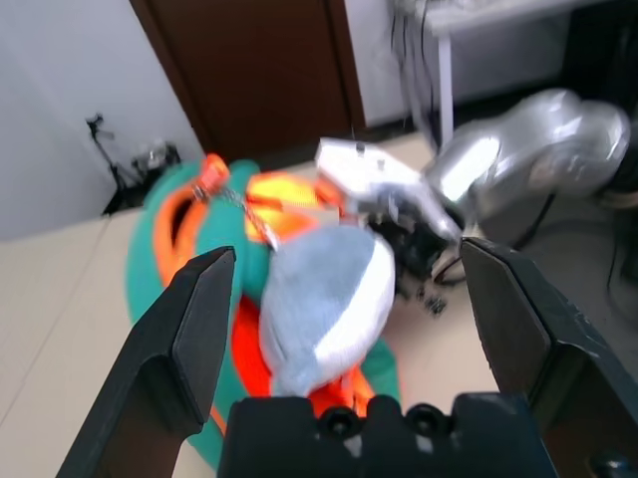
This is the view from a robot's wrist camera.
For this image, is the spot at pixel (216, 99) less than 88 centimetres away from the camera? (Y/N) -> N
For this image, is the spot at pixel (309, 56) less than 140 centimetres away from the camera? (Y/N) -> N
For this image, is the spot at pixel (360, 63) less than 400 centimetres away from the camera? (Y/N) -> Y
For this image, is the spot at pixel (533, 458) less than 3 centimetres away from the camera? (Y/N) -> N
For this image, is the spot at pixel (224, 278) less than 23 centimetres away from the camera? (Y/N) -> Y
